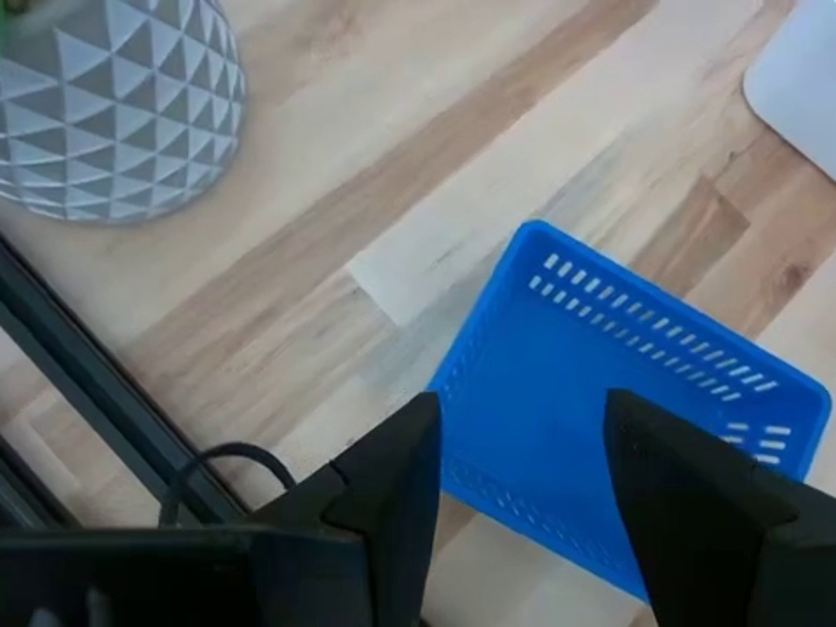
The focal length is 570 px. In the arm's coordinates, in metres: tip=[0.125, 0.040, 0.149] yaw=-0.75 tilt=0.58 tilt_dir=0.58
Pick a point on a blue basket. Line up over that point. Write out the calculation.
Blue basket: at (575, 331)
Where the gripper would land: (440, 431)
Gap right in the image ~ 0.068 m
Gap up in the image ~ 0.050 m
Image right, in the arm's axes = (cos(yaw), sin(yaw)) = (cos(-0.75), sin(-0.75)) = (0.732, -0.682)
Image up, in the arm's axes = (-sin(yaw), cos(yaw)) = (0.682, 0.732)
Move = gap right * image right + gap up * image up = 0.068 * (0.732, -0.682) + 0.050 * (0.682, 0.732) = (0.084, -0.010) m
Goal = tip + move = (0.125, 0.040) + (0.084, -0.010) = (0.209, 0.030) m
Distance to move = sqrt(0.084**2 + (-0.010)**2) = 0.085 m
Lined up already (within 0.02 m)? 0.085 >= 0.02, so no
